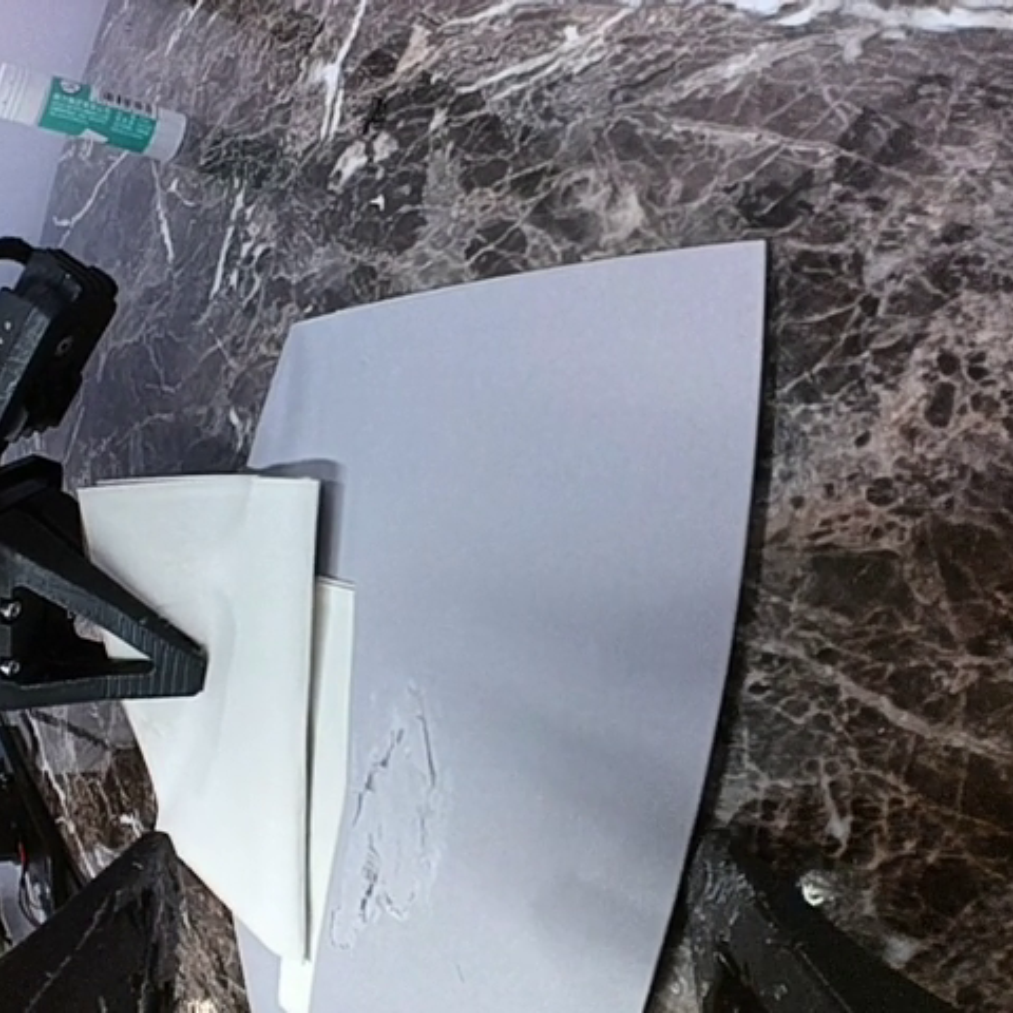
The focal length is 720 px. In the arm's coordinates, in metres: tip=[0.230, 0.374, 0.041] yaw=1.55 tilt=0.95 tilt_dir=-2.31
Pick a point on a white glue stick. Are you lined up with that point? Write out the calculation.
White glue stick: at (36, 100)
Where the gripper would land if it went straight down: (559, 827)
Error right in the picture ≈ -0.192 m
Error up in the picture ≈ 0.235 m
Picture right, in the arm's axes = (cos(yaw), sin(yaw)) = (cos(1.55), sin(1.55)) = (0.021, 1.000)
Picture up, in the arm's axes = (-sin(yaw), cos(yaw)) = (-1.000, 0.021)
Move = error right * picture right + error up * picture up = -0.192 * (0.021, 1.000) + 0.235 * (-1.000, 0.021) = (-0.239, -0.187) m
Target = tip + move = (0.230, 0.374) + (-0.239, -0.187) = (-0.009, 0.187) m
Distance to move = sqrt((-0.239)^2 + (-0.187)^2) = 0.303 m
Lined up (within 0.02 m)? 0.303 >= 0.02, so no
